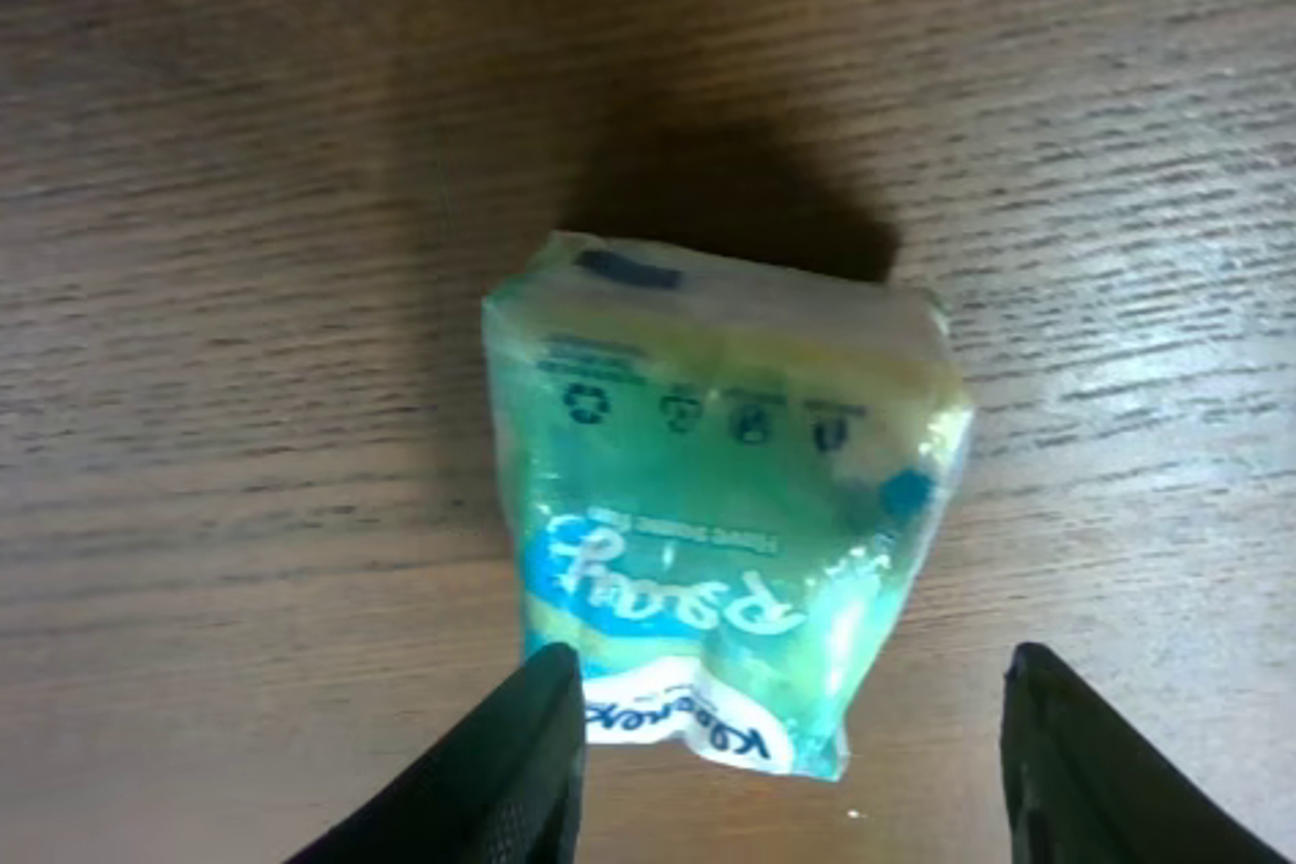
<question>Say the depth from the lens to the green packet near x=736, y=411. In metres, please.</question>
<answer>Approx. 0.091 m.</answer>
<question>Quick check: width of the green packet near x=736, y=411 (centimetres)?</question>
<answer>Approx. 4.9 cm.</answer>
